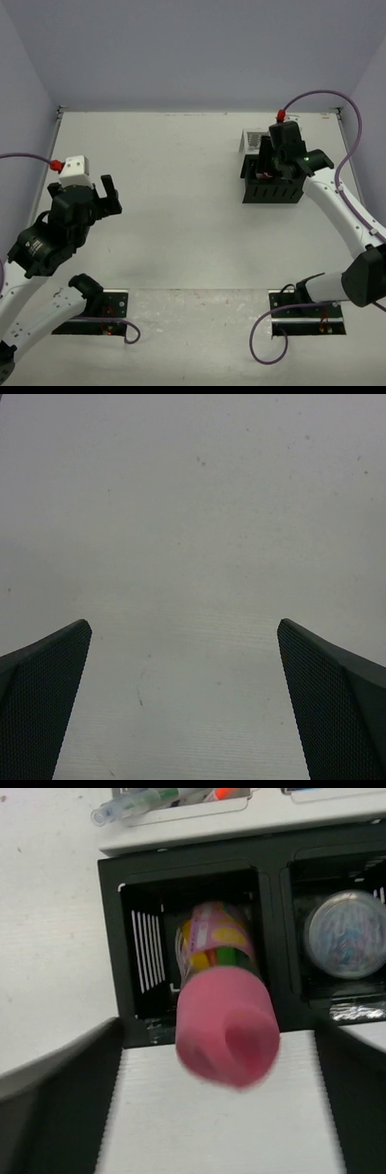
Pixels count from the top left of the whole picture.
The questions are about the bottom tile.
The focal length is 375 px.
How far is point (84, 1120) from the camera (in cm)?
10.3
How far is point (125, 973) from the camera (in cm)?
20.7
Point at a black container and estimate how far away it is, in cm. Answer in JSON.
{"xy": [271, 845], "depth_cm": 19.8}
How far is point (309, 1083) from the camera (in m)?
0.340
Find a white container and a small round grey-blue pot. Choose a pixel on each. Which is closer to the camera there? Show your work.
White container: pixel (271, 812), depth ≈ 19.6 cm
Small round grey-blue pot: pixel (350, 933), depth ≈ 25.0 cm
Depths: 19.6 < 25.0
Answer: white container
